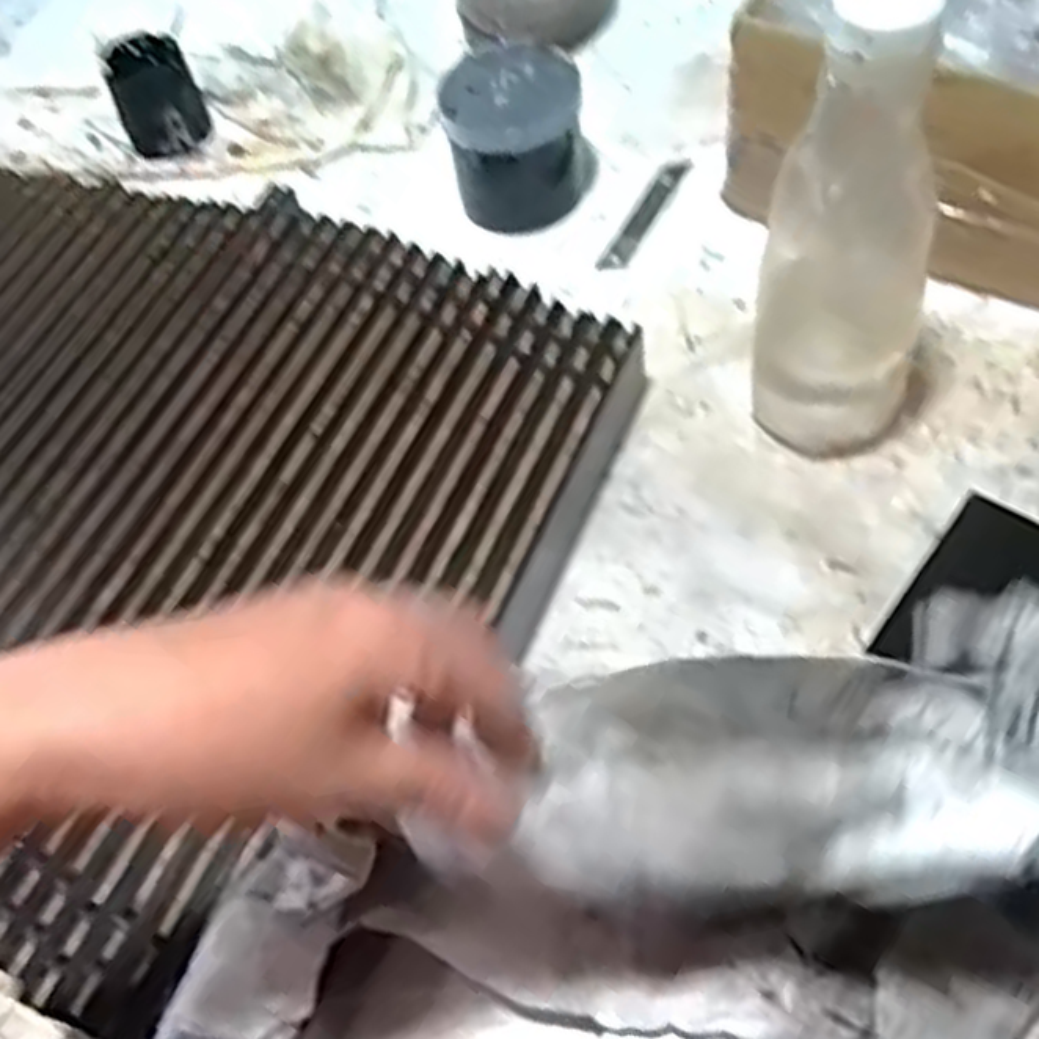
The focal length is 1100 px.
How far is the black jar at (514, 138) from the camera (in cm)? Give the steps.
Edges: (514, 43), (514, 234)
Actual span ~ 11.4 cm
Span in the image = 234 - 43 = 191 px
Depth = focal length * actual span / span in the image = 1100 * 11.4 / 191 = 65.7 cm
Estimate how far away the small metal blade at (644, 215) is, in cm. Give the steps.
Edges: (683, 159), (607, 270)
Actual span ~ 8.2 cm
Span in the image = sqrt((683 - 607)**2 + (270 - 159)**2) = 135 px
Depth = focal length * actual span / span in the image = 1100 * 8.2 / 135 = 66.8 cm
